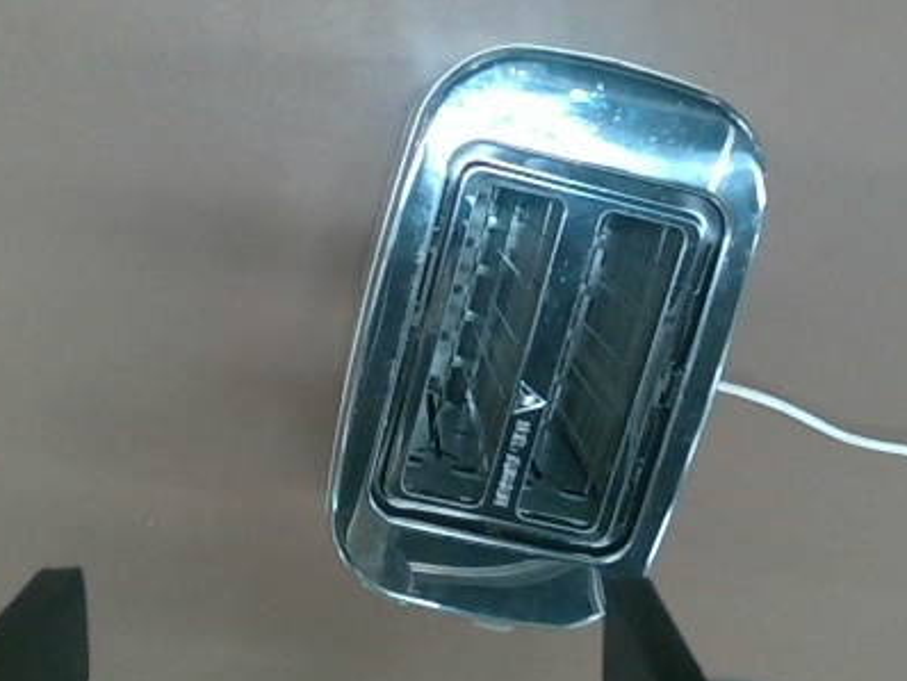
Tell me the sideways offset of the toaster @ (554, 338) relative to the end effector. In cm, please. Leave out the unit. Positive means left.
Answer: -7.3
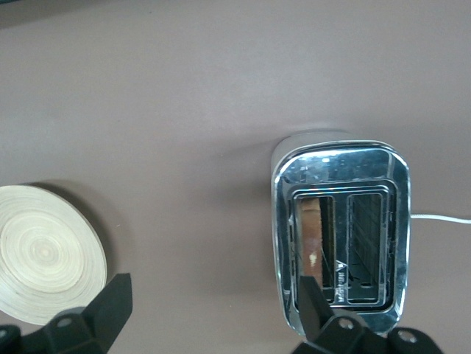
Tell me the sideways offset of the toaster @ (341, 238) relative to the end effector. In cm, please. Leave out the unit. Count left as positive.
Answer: -13.3
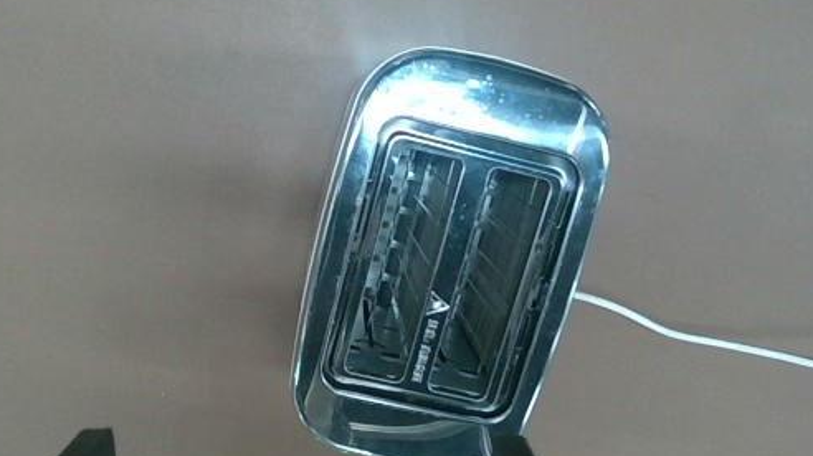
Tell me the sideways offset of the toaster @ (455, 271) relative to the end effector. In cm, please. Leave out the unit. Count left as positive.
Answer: -7.3
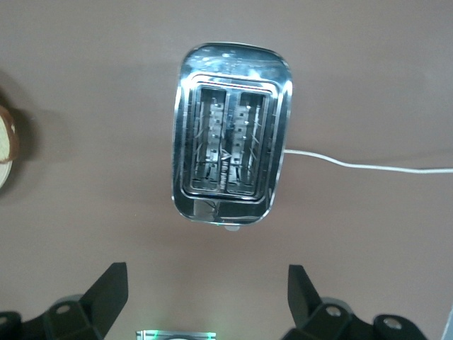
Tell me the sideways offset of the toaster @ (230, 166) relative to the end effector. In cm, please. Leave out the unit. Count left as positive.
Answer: -1.6
